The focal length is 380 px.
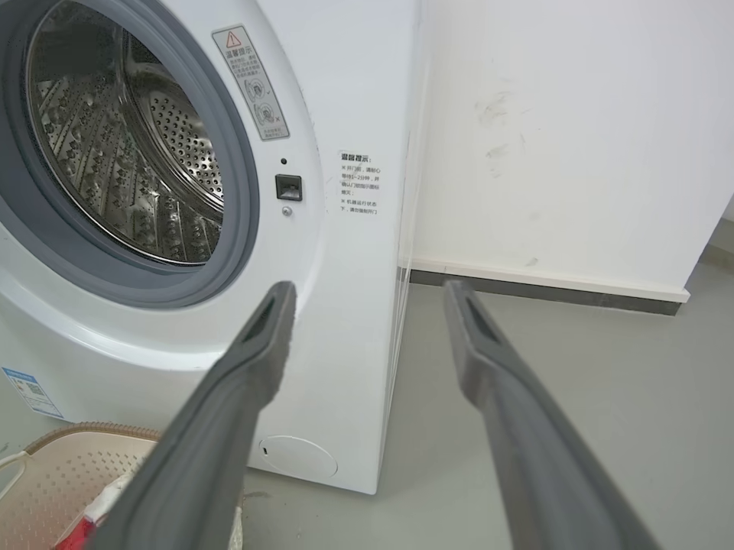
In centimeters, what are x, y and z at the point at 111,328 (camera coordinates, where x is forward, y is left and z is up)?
(47.5, 33.1, -6.9)

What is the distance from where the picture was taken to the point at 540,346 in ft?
2.785

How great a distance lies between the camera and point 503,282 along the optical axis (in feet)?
3.225

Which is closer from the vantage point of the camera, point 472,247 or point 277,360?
point 277,360

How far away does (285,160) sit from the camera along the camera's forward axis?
308mm

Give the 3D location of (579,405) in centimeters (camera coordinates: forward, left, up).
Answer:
(71.6, -40.6, -25.0)

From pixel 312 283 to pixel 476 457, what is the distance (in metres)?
0.473

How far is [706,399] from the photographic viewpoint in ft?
2.368

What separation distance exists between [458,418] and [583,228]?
0.524 metres

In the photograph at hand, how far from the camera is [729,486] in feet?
1.896

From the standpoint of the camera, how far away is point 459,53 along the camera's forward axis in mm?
718

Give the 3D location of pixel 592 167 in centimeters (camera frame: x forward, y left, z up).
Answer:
(78.3, -47.6, 22.7)

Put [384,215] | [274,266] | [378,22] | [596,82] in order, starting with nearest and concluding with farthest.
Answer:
[378,22] < [384,215] < [274,266] < [596,82]

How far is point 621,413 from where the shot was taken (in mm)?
700

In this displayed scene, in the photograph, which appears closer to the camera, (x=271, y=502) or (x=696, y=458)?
(x=271, y=502)

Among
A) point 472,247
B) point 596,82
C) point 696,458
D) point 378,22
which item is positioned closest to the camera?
point 378,22

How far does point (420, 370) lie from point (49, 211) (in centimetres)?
67.2

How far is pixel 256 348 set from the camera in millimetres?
83

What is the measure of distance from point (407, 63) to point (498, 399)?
229 mm

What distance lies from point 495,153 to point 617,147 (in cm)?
23.8

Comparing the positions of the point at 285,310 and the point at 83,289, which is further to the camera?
the point at 83,289

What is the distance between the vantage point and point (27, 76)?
399 millimetres

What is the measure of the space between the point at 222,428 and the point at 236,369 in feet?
0.047
